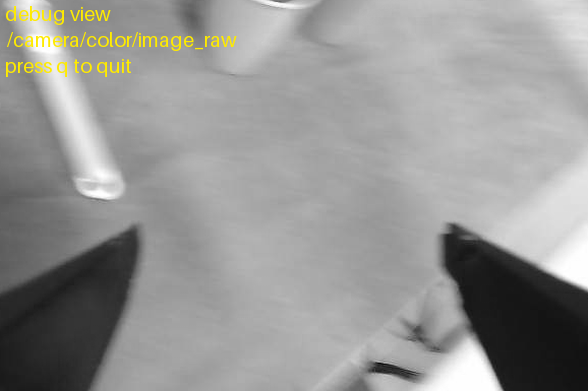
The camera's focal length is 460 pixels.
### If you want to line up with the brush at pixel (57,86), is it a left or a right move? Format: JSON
{"value": "left"}

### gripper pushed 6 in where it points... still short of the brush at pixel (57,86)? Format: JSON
{"value": true}

